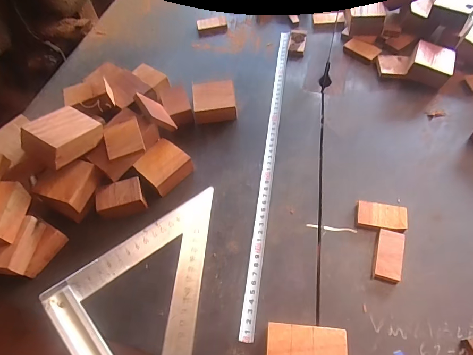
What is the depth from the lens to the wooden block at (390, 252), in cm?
36.4
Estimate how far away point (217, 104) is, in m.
0.475
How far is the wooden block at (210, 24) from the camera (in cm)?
61.0
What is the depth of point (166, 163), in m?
0.423
